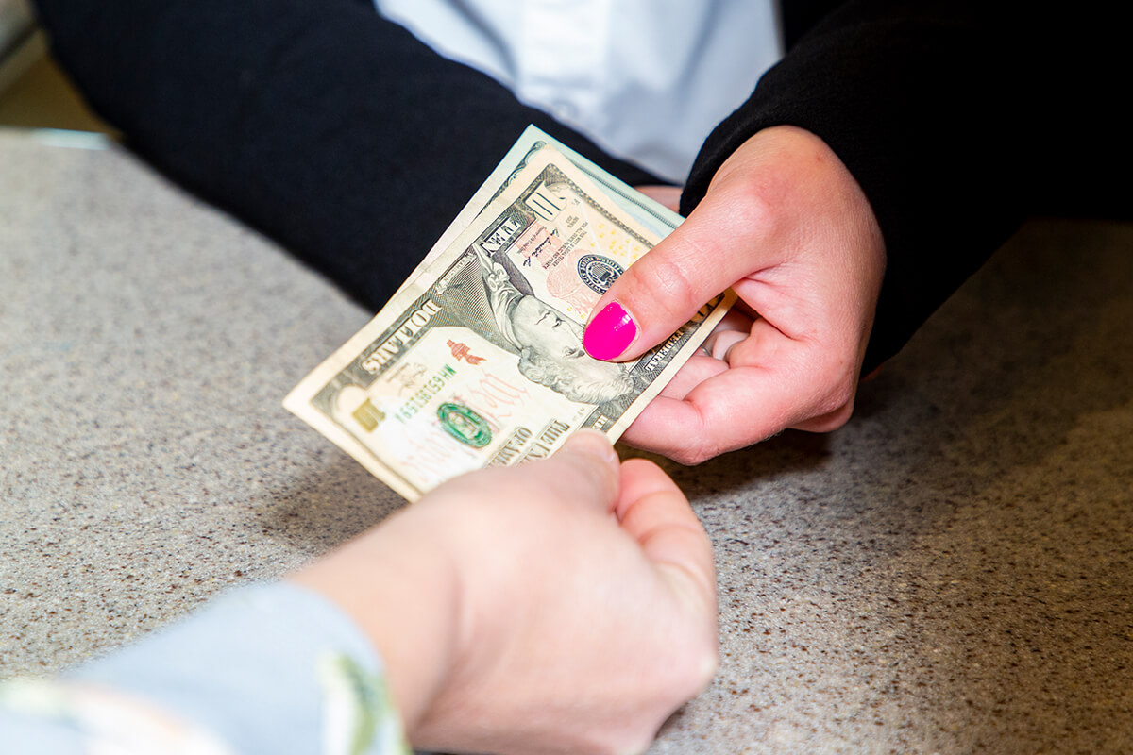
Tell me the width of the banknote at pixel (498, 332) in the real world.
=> ~0.075m
